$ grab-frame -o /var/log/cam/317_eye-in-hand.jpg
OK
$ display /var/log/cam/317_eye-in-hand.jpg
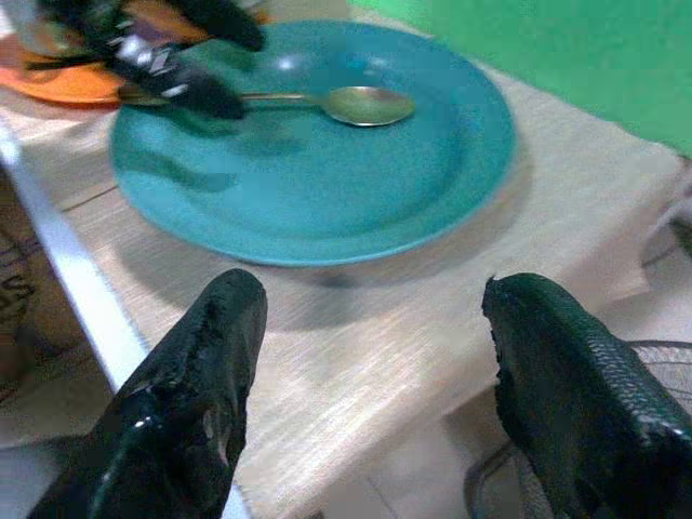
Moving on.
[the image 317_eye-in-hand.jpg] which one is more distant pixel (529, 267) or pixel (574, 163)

Pixel (574, 163)

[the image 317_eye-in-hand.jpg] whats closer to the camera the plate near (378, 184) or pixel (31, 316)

The plate near (378, 184)

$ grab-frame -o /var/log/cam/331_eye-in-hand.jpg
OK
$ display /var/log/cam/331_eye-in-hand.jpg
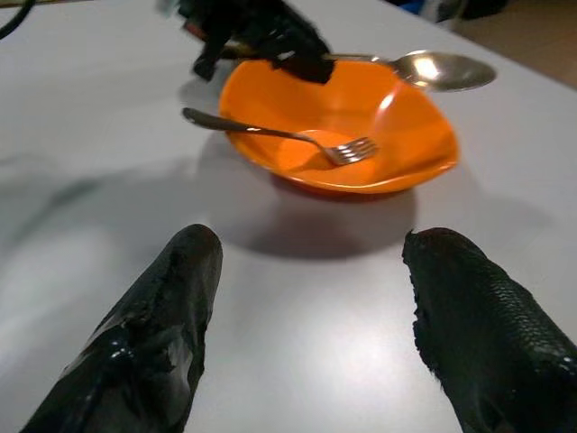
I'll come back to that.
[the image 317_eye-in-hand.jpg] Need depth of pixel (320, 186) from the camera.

253 mm

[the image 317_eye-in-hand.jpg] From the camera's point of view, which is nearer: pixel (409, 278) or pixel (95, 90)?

Pixel (409, 278)

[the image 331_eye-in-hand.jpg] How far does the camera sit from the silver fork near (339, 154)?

321 mm

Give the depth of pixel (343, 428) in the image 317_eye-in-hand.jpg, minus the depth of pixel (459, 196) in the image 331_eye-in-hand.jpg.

-135 mm

